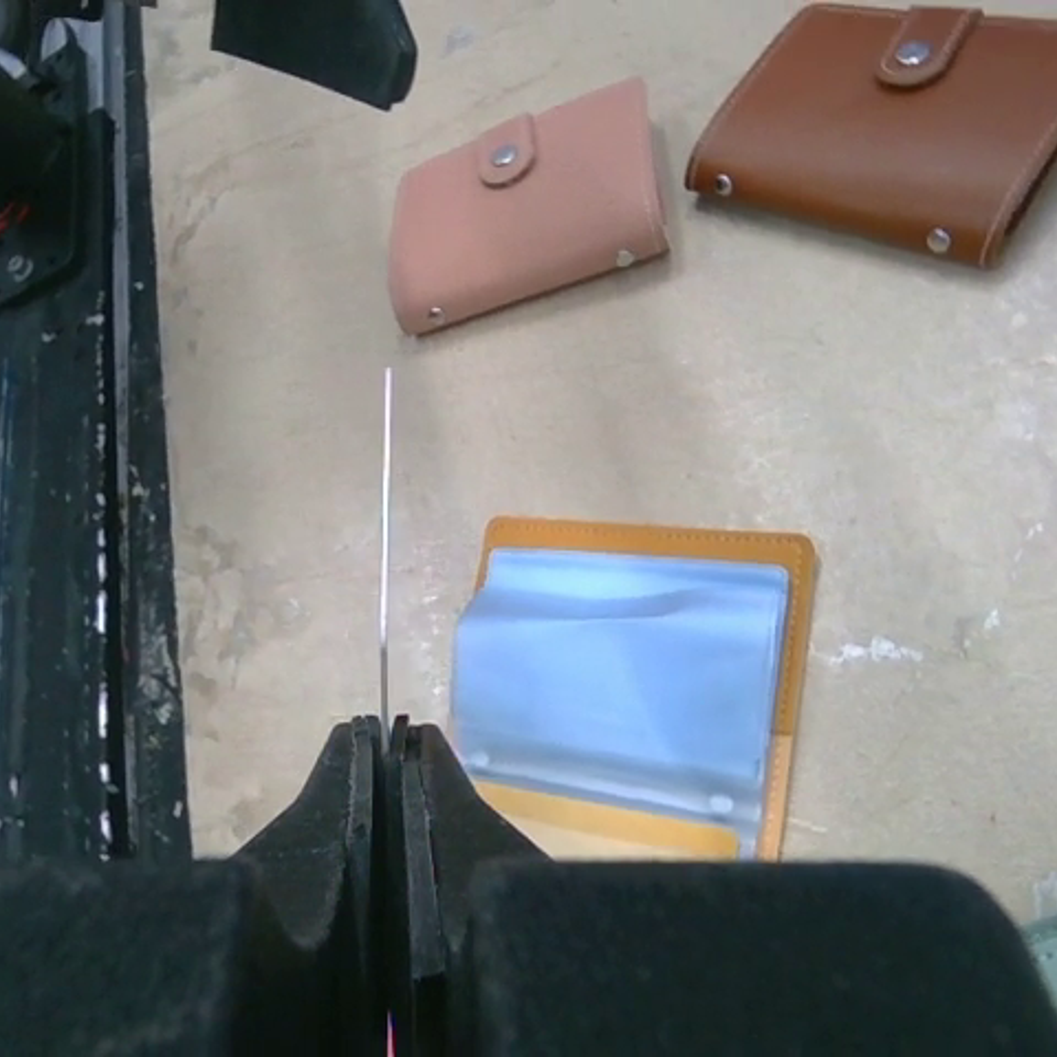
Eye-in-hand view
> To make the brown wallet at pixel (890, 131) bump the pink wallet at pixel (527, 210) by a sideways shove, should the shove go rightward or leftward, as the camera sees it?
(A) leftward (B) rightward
(A) leftward
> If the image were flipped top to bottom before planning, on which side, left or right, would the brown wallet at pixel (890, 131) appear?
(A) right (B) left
(A) right
